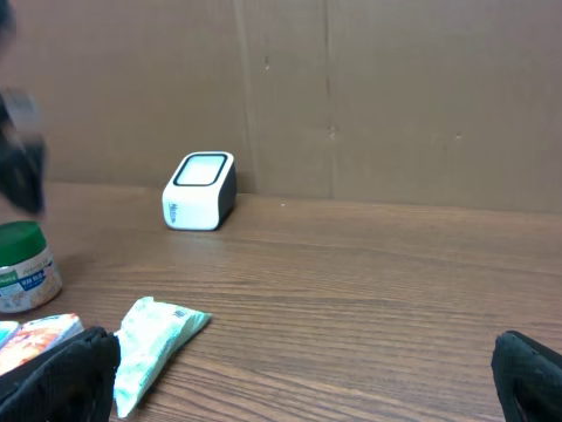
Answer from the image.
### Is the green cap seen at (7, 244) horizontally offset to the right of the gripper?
no

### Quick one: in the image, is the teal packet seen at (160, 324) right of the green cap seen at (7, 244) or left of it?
right

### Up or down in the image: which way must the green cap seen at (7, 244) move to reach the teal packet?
down

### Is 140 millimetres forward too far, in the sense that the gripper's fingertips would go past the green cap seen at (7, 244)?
no

